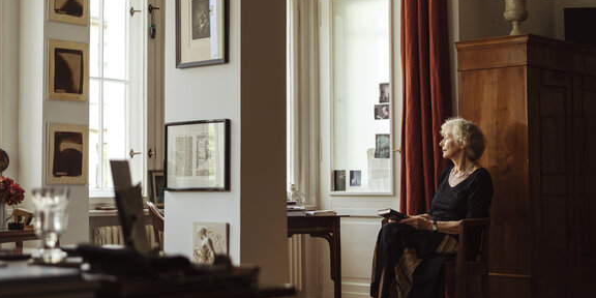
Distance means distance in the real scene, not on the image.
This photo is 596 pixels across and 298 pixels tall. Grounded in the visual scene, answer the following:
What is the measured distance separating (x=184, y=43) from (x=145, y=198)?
5.84 feet

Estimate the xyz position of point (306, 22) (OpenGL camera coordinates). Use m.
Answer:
(0.07, 1.00, -6.74)

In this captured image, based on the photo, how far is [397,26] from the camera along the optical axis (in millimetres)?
6396

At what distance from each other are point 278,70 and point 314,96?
2586mm

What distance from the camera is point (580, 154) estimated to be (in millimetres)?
6230

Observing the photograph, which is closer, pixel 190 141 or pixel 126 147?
pixel 190 141

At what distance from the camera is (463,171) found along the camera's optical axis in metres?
5.45

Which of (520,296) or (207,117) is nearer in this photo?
(207,117)

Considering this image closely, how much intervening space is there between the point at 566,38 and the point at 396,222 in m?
2.50

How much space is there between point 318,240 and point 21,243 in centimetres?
247

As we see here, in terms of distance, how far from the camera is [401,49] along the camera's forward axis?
6.15m

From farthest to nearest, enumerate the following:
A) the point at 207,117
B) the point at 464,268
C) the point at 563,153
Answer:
1. the point at 563,153
2. the point at 464,268
3. the point at 207,117

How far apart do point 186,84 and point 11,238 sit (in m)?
1.28

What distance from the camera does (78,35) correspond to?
17.0ft

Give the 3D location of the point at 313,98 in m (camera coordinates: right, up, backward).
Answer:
(0.12, 0.40, -6.72)

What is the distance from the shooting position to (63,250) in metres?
2.31

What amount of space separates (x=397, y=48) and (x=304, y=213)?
199cm

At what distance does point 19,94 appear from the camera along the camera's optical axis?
5.09 metres

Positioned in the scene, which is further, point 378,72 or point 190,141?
point 378,72

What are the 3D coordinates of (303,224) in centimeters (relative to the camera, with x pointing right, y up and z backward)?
(3, -43, -488)

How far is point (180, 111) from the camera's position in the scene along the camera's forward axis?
4237mm

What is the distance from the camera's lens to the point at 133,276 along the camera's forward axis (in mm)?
1899

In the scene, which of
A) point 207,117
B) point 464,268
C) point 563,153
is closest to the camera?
point 207,117
